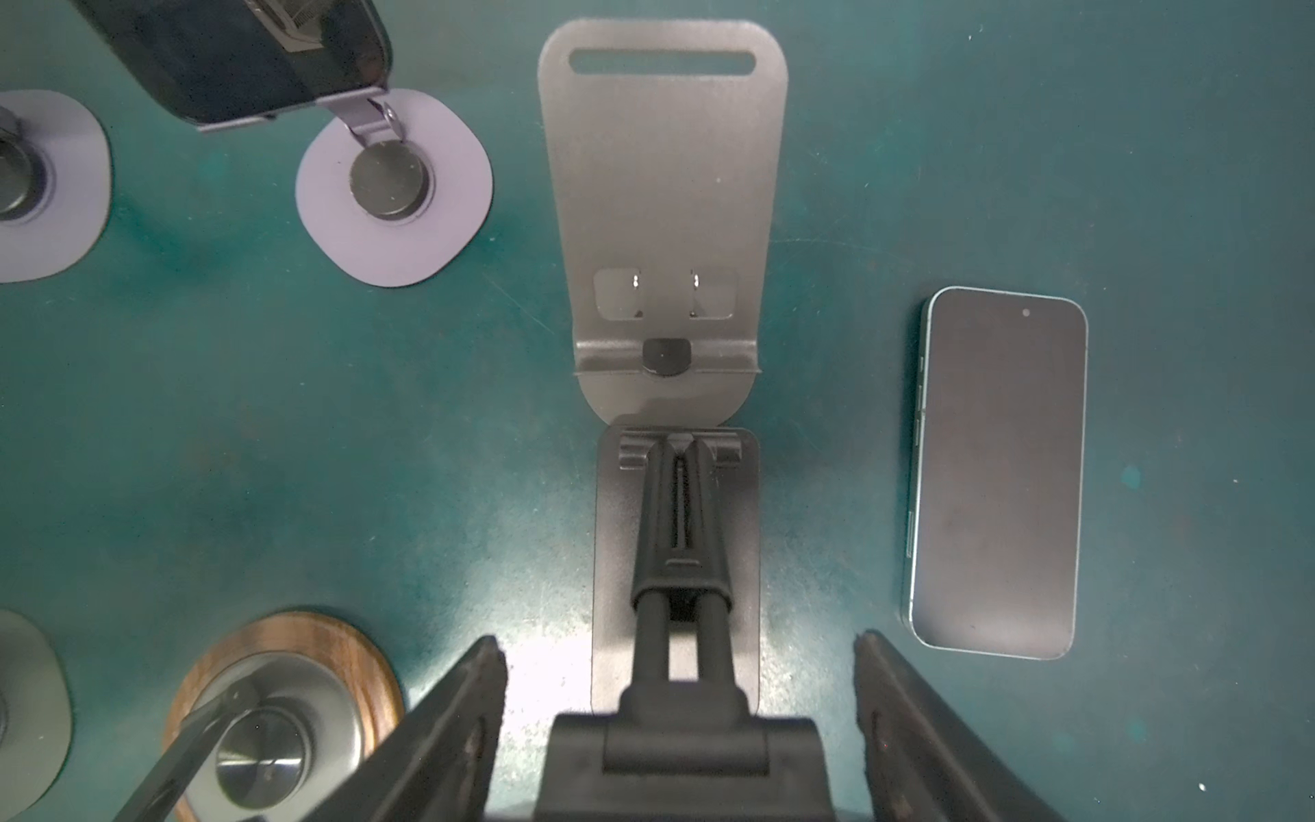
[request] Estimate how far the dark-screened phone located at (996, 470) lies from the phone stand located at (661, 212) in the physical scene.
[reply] 186 millimeters.
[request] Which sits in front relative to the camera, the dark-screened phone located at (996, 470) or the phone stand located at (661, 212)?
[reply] The phone stand.
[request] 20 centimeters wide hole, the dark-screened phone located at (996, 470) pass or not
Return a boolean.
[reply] True
